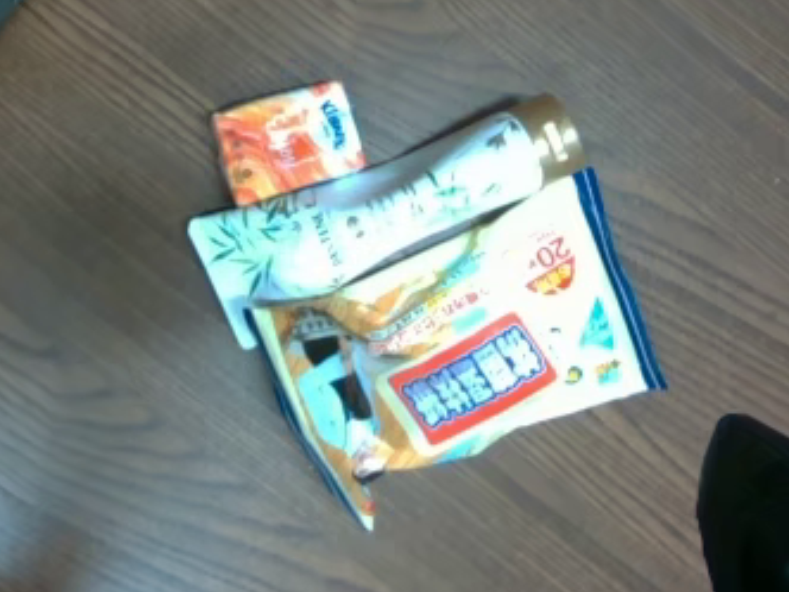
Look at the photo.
Is it a move to the right to line the TCP up with the packet at pixel column 483, row 338? Answer yes or no. Yes
Distance, please: fingertips to the white Pantene tube at pixel column 283, row 246. 316 mm
The packet at pixel column 483, row 338 — how far ahead of the fingertips along the approach axis? 271 mm
